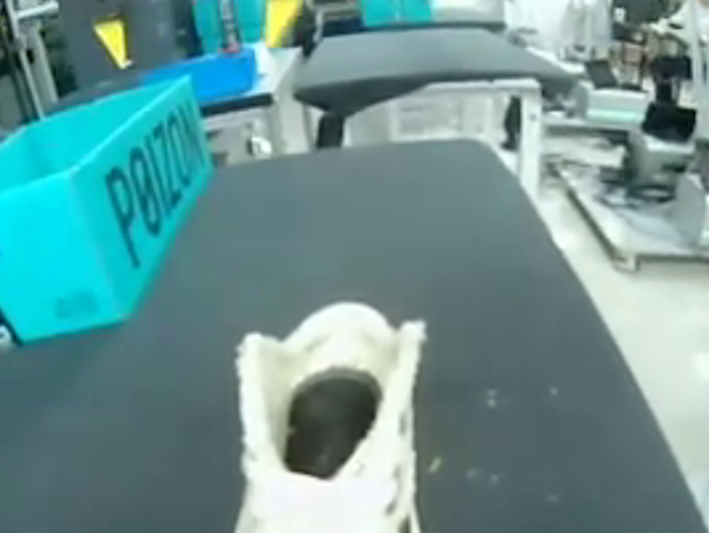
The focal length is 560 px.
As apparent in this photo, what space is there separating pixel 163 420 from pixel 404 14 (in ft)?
9.270

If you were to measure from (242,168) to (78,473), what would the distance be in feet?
1.847

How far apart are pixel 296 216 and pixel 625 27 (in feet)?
11.514

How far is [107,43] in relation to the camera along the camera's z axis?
64.48 inches

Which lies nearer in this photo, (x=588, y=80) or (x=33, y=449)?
(x=33, y=449)

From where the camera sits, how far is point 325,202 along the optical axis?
667 mm

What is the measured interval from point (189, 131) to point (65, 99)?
1.181 meters

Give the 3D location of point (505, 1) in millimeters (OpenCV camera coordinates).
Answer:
(1135, -2176, 4002)

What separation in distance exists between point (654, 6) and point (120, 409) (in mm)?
3823

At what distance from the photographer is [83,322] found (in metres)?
0.489

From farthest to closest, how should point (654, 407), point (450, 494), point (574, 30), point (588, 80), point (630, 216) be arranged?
point (574, 30) → point (588, 80) → point (630, 216) → point (654, 407) → point (450, 494)

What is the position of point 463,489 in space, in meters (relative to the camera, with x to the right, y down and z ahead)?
(0.062, 0.123, 0.294)

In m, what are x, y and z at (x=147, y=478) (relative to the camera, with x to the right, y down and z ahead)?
(-0.136, 0.131, 0.327)

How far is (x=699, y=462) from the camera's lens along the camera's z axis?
42.80 inches

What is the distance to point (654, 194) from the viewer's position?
6.981 feet

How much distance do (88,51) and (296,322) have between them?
1631 millimetres

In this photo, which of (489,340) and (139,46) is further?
(139,46)

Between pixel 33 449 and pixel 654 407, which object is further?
pixel 654 407

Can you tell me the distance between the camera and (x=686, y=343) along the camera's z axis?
1.463m

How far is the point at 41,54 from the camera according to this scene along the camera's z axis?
10.399 ft

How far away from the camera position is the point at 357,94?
4.517 feet

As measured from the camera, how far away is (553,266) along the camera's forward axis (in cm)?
49.4

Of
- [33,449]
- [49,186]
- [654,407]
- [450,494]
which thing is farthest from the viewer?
[654,407]
